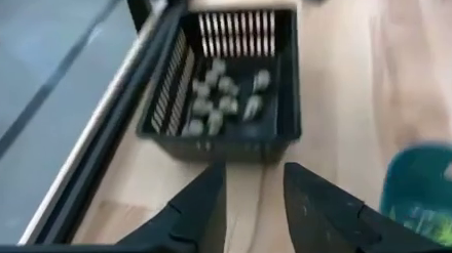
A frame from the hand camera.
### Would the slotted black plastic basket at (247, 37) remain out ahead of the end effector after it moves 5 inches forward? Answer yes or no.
yes

